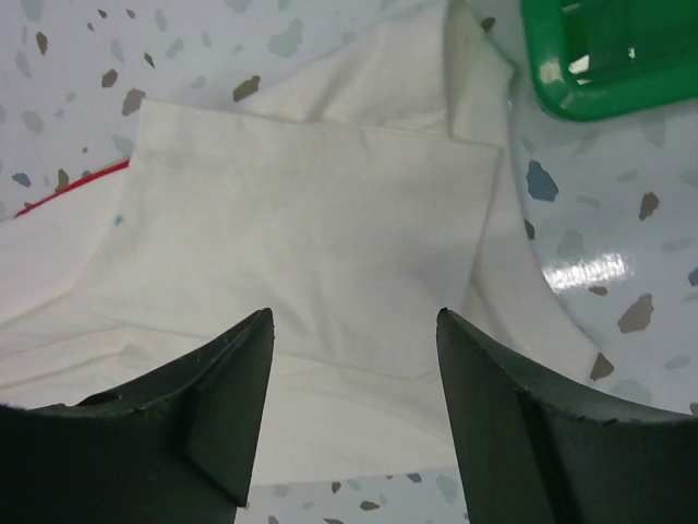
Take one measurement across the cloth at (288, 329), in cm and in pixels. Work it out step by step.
Real span ≈ 24.2 cm
Edges: (214, 114), (340, 478)
Apparent span = √((340 − 214)² + (478 − 114)²) = 385 px
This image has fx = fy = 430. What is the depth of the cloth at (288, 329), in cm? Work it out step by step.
Depth = focal length × real span ÷ apparent span = 430 × 24.2 ÷ 385 = 27.0 cm
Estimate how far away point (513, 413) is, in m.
0.077
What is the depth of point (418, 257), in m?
0.234
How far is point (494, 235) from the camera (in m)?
0.221
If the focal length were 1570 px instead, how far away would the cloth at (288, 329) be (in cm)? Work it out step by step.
Depth = focal length × real span ÷ apparent span = 1570 × 24.2 ÷ 385 = 98.7 cm
